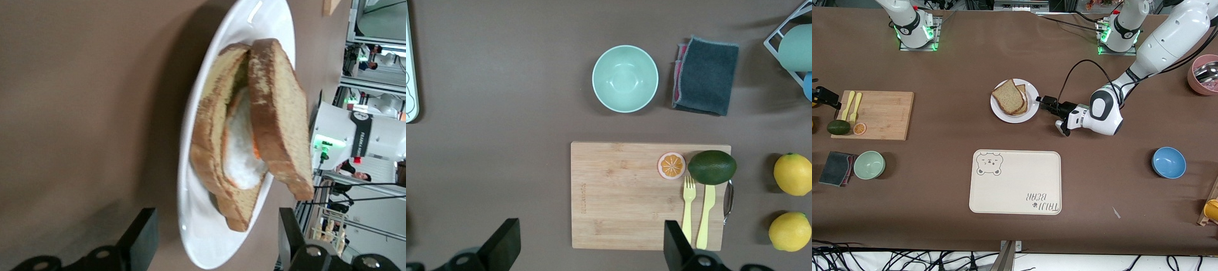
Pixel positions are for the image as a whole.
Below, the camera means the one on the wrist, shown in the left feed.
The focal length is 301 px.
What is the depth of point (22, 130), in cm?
10.9
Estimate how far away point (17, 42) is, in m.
0.102
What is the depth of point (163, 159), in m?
0.198
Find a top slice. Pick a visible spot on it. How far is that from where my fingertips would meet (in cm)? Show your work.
Where the fingertips would meet: pixel (217, 221), depth ~ 16.4 cm
Top slice: pixel (279, 113), depth ~ 20.6 cm
Ahead = object depth - fingertip depth = 20.6 - 16.4 = 4.2 cm
Right of the fingertips ~ 4.0 cm
Down from the fingertips ~ -5.9 cm
Distance = sqrt(ahead**2 + right**2 + down**2) = sqrt(4.2**2 + 4.0**2 + (-5.9)**2) = 8.3 cm
